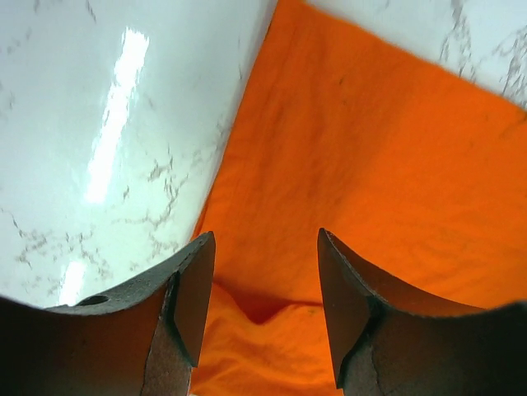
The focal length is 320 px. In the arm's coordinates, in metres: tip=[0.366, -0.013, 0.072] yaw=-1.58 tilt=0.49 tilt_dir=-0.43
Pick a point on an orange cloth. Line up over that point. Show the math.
Orange cloth: pixel (361, 142)
Spot straight below the gripper: (245, 190)
Error right in the picture ≈ 0.075 m
Error up in the picture ≈ 0.027 m
Picture right, in the arm's axes = (cos(yaw), sin(yaw)) = (cos(-1.58), sin(-1.58)) = (-0.009, -1.000)
Picture up, in the arm's axes = (-sin(yaw), cos(yaw)) = (1.000, -0.009)
Move = error right · picture right + error up · picture up = 0.075 · (-0.009, -1.000) + 0.027 · (1.000, -0.009) = (0.026, -0.075) m
New position = tip + move = (0.366, -0.013) + (0.026, -0.075) = (0.392, -0.088) m
Length of the move = √(0.026² + (-0.075)²) = 0.079 m
Already lined up (within 0.02 m)? 0.079 ≥ 0.02, so no
